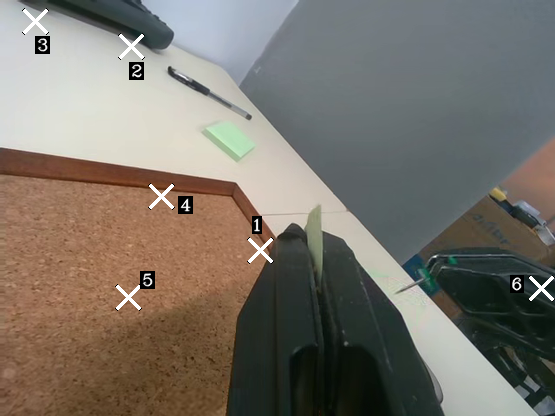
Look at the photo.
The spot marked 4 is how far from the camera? 23.6 cm
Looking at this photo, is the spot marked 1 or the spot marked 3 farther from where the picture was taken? the spot marked 3
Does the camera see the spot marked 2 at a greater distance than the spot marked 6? yes
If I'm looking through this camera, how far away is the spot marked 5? 16.0 cm
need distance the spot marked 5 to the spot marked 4 9.2 cm
